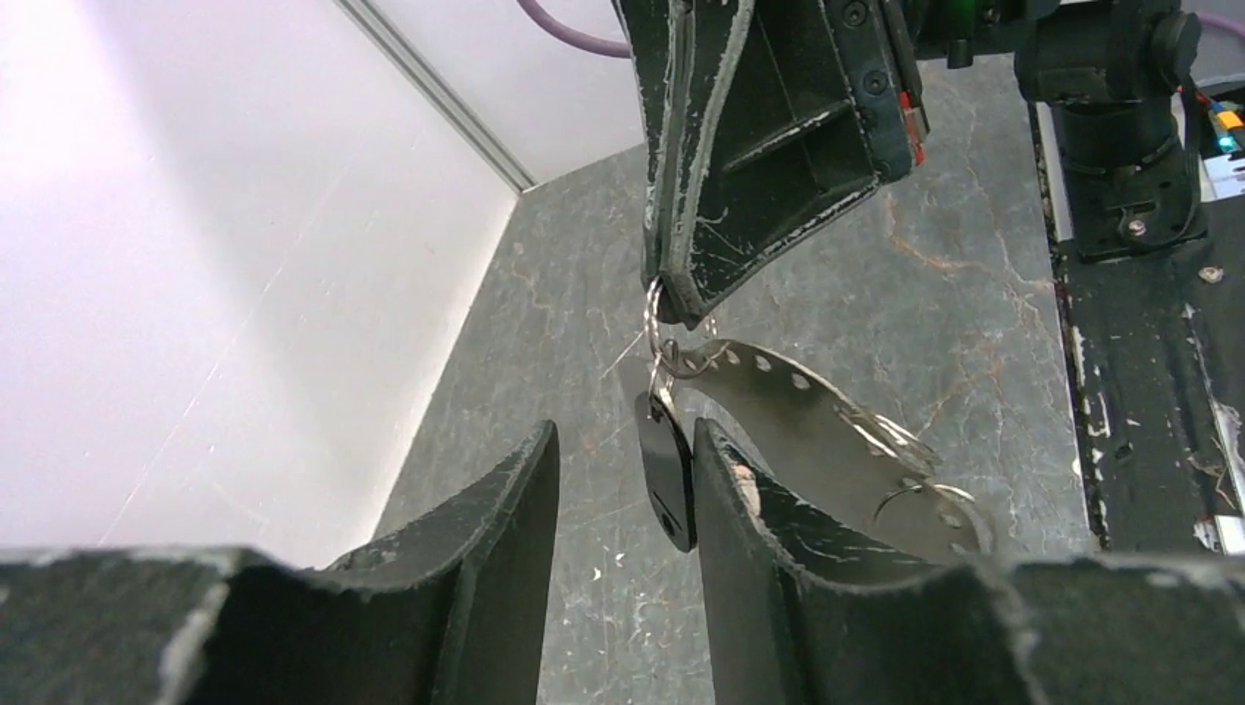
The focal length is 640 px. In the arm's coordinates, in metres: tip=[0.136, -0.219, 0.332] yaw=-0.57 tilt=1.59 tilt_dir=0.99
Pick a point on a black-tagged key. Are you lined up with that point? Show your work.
Black-tagged key: pixel (662, 441)
Where the gripper would land if lowered vertically: (647, 452)
Gap right in the picture ≈ 0.006 m
Gap up in the picture ≈ 0.000 m
Picture right, in the arm's axes = (cos(yaw), sin(yaw)) = (cos(-0.57), sin(-0.57)) = (0.842, -0.540)
Picture up, in the arm's axes = (-sin(yaw), cos(yaw)) = (0.540, 0.842)
Move = gap right × picture right + gap up × picture up = 0.006 × (0.842, -0.540) + 0.000 × (0.540, 0.842) = (0.005, -0.003) m
Target = tip + move = (0.136, -0.219) + (0.005, -0.003) = (0.141, -0.222) m
Distance to move = √(0.005² + (-0.003)²) = 0.006 m
Lined up (within 0.02 m)? 0.006 < 0.02, so yes
